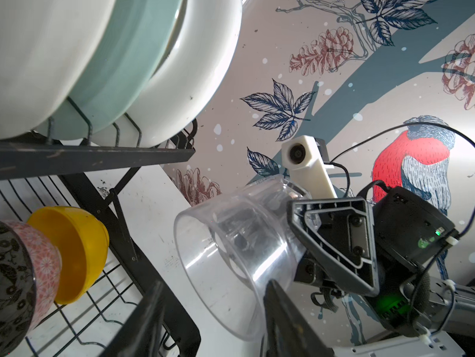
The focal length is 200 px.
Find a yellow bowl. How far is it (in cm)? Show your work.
Position in the image: (77, 233)
Endpoints: (59, 206), (89, 287)
Span in pixels = √((89 − 59)² + (287 − 206)²) = 86 px
Actual span ≈ 9.3 cm
Distance = focal length × actual span / span in pixels = 200 × 9.3 / 86 = 21.6 cm
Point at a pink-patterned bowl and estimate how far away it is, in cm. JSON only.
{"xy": [43, 252], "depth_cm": 18.6}
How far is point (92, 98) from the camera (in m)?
0.116
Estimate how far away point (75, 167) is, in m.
0.117
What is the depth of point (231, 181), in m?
0.706
